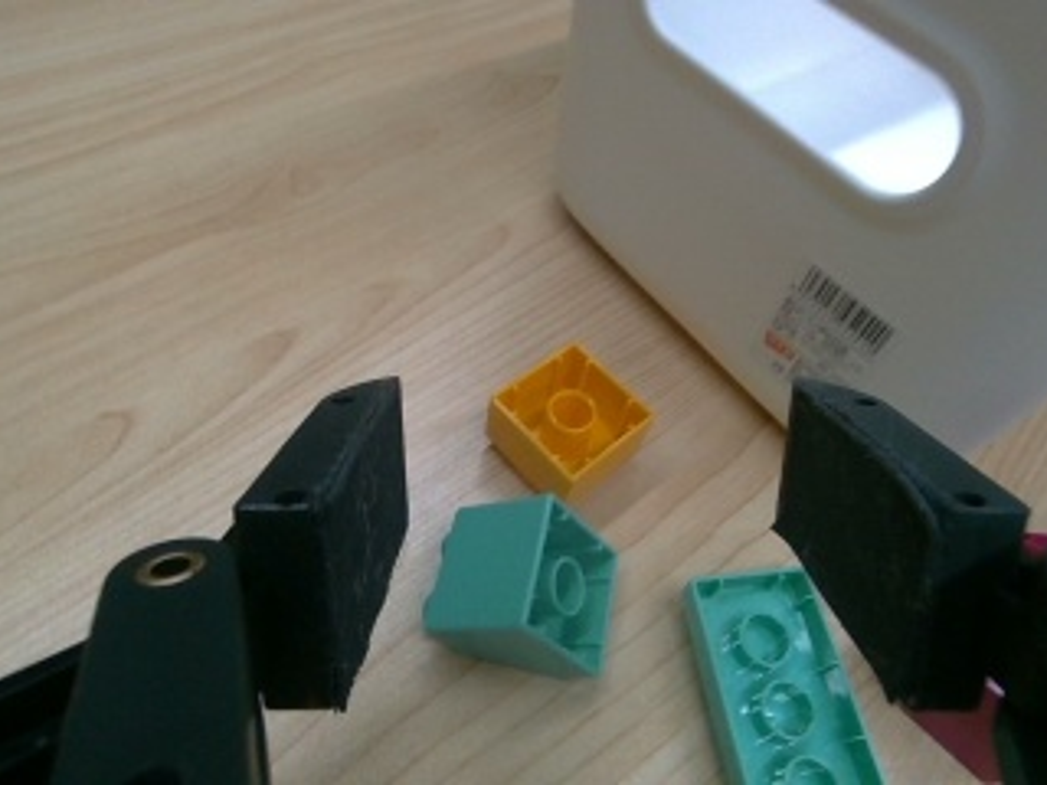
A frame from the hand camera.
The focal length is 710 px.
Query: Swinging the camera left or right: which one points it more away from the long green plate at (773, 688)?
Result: left
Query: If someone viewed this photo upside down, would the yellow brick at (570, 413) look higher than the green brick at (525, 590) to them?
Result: no
